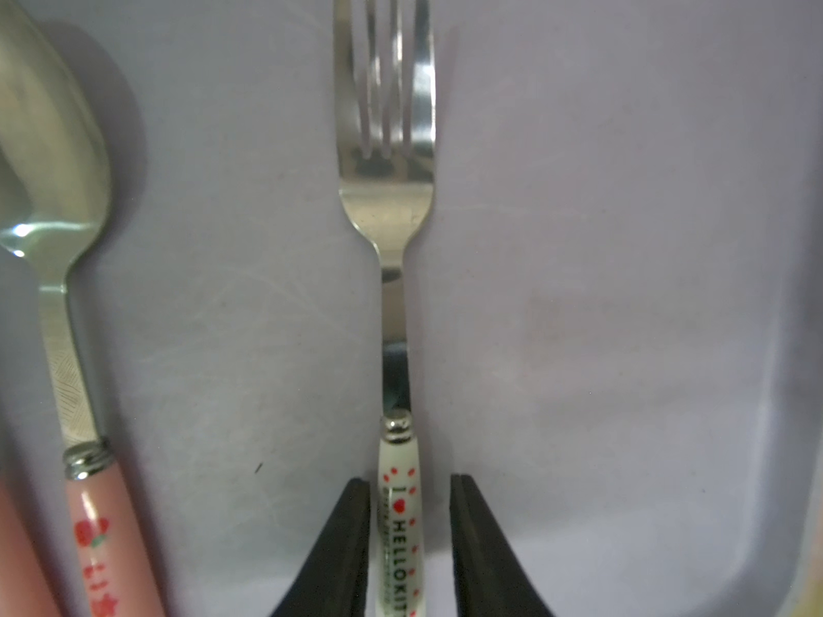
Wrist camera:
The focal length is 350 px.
Aligning with the matching fork @ <387, 133>. Lateral correction? Vertical correction?
Answer: left 0.6 cm and up 8.4 cm
Is the target, the spoon @ <27, 176>, left or right of where the fingers are?
Answer: left
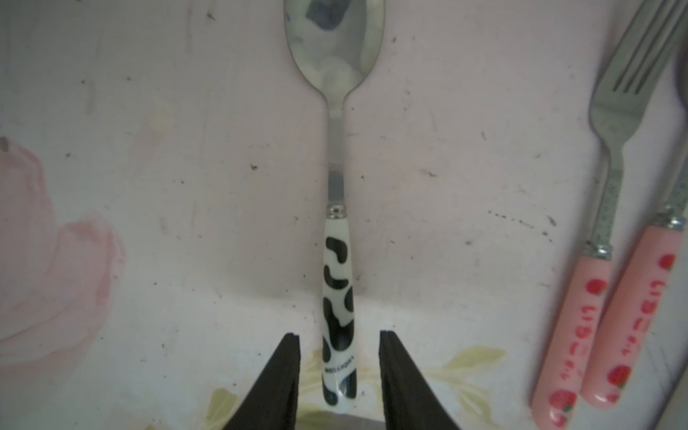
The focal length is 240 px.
Aligning with the fork @ <588, 288>. Lateral correction? Vertical correction?
Answer: right 10.7 cm and up 1.3 cm
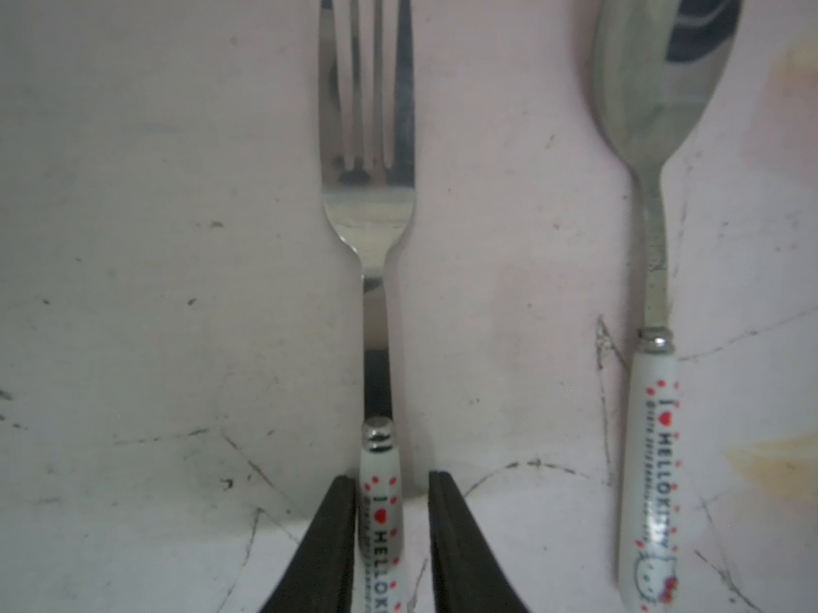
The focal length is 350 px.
Aligning with the spoon @ <662, 41>. Lateral correction? Vertical correction?
Answer: right 6.1 cm and up 10.2 cm
